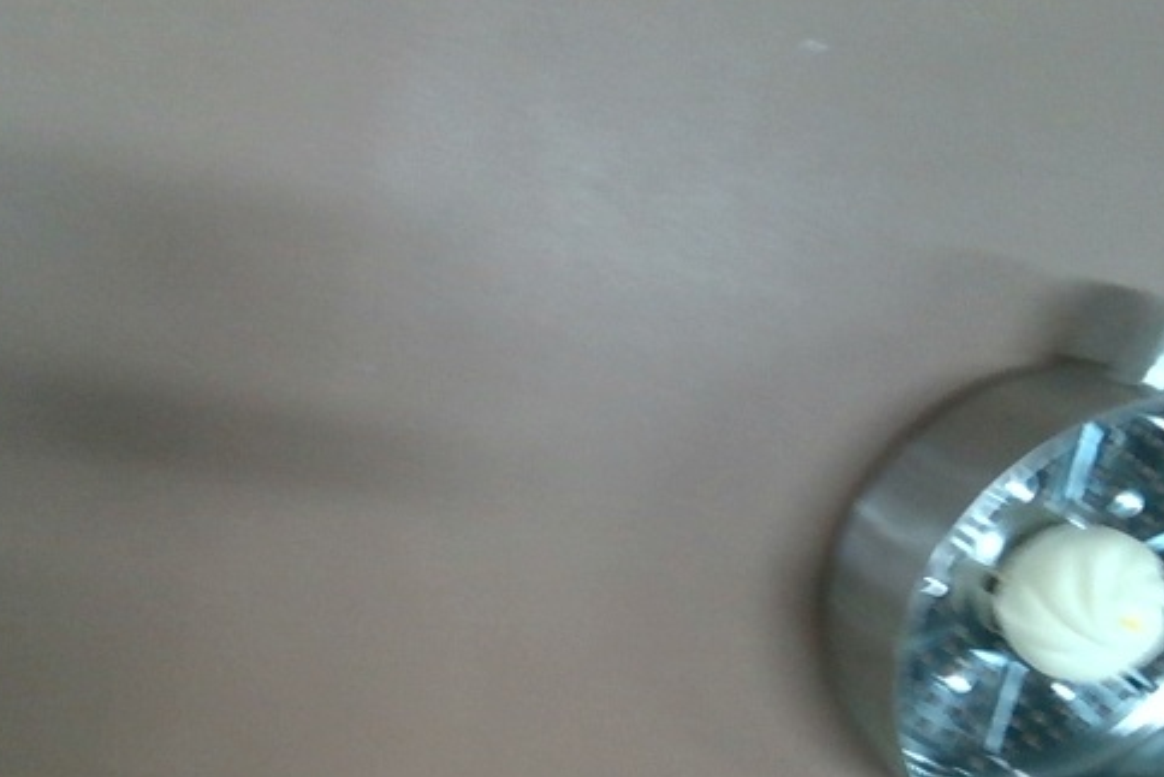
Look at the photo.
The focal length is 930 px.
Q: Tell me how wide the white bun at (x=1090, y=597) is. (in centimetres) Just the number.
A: 8.1
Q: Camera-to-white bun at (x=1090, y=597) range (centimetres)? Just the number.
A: 44.0
